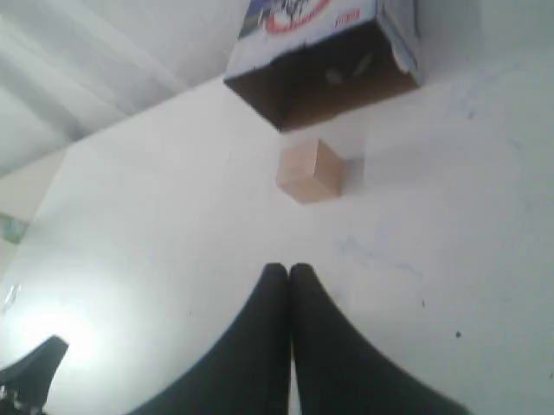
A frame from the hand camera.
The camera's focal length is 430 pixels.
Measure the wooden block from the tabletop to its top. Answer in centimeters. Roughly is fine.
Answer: 6
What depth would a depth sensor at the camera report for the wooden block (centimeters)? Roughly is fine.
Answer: 52
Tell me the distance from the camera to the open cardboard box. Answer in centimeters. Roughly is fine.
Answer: 50
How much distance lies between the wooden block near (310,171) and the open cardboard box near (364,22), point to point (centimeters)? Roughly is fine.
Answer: 18
